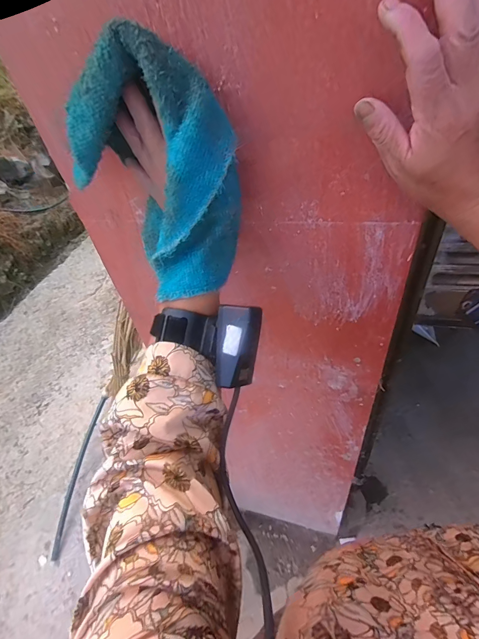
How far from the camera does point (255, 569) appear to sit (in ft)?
3.764

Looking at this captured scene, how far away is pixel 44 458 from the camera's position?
145.0cm

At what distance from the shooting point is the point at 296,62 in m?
0.249

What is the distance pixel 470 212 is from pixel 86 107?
30.6cm

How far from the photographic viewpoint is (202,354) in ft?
0.919

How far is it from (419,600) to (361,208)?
0.980 feet

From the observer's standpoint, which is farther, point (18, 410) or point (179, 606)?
point (18, 410)

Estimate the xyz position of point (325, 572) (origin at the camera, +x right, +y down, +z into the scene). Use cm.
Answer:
(6.0, 17.5, 22.2)

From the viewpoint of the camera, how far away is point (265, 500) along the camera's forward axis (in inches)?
42.95

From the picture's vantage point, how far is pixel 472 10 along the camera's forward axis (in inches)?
7.45

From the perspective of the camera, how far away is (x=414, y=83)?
0.206m

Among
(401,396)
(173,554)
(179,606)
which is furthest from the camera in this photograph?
(401,396)

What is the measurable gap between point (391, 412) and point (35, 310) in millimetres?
2504

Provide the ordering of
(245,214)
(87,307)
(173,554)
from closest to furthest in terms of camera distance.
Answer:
(173,554) → (245,214) → (87,307)

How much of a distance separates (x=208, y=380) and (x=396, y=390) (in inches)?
58.90

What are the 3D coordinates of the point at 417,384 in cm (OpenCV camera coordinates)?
(84.6, 31.0, 152.9)

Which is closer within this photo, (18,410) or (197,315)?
(197,315)

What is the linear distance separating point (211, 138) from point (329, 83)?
10.4 cm

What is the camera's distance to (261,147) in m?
0.298

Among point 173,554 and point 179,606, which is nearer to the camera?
point 179,606

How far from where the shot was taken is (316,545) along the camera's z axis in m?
1.128

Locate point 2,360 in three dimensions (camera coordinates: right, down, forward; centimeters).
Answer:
(-155.1, 26.5, 210.2)

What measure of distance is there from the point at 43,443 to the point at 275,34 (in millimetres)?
1762
